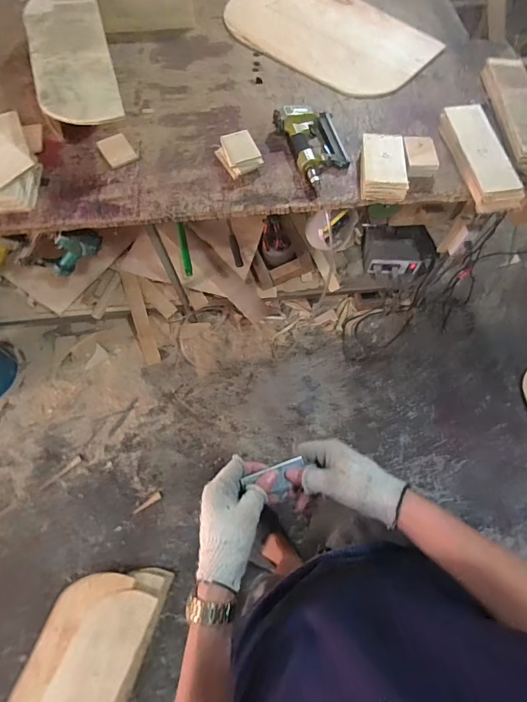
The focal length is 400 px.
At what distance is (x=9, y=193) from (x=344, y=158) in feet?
2.54

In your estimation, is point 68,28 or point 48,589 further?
point 48,589

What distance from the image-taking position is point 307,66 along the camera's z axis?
1114 millimetres

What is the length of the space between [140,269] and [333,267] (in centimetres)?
70.5

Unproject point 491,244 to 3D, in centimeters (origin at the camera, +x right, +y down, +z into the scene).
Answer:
(97.0, -45.4, 159.6)

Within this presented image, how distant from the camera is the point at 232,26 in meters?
1.14

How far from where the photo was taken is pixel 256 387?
1503 millimetres

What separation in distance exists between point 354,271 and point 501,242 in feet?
2.19

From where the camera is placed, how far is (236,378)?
4.987 ft

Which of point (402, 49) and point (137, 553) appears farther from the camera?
point (137, 553)

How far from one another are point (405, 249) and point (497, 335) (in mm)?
568

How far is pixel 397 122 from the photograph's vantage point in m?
1.01

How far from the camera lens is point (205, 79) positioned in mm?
1042

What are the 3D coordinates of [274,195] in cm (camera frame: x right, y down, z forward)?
(2.9, -37.8, 92.5)

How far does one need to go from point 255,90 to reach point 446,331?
1.07m

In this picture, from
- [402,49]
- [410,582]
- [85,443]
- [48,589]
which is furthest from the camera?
[85,443]

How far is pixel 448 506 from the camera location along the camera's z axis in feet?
4.32

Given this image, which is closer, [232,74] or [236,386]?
[232,74]

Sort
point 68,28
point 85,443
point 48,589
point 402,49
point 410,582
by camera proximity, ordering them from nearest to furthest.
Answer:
point 410,582 → point 68,28 → point 402,49 → point 48,589 → point 85,443

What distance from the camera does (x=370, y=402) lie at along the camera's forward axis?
1461mm

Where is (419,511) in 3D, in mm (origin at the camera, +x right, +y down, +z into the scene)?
(177, 178, 453)

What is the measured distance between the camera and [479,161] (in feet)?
2.92

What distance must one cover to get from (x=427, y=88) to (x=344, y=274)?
64.8 centimetres
